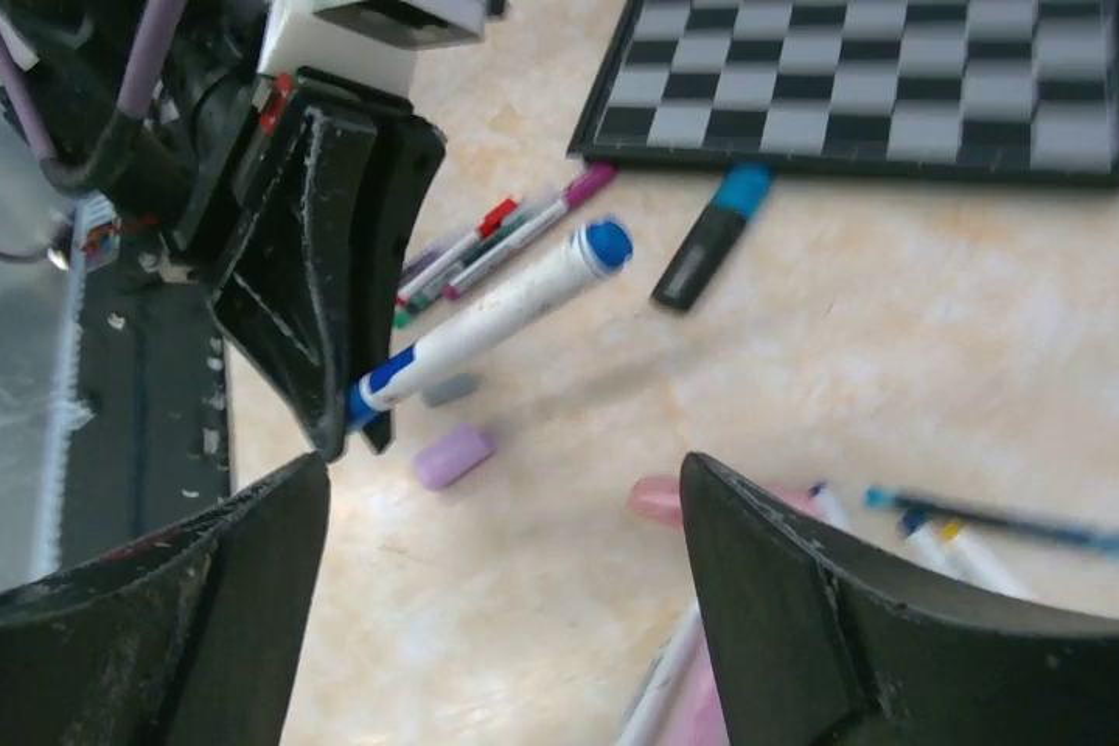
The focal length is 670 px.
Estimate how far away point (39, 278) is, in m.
0.551
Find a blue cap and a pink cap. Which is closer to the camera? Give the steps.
Blue cap: at (743, 187), depth ~ 40.4 cm
Pink cap: at (456, 454), depth ~ 36.1 cm
Depths: 36.1 < 40.4
Answer: pink cap
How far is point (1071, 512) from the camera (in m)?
0.292
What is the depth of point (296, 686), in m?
0.338
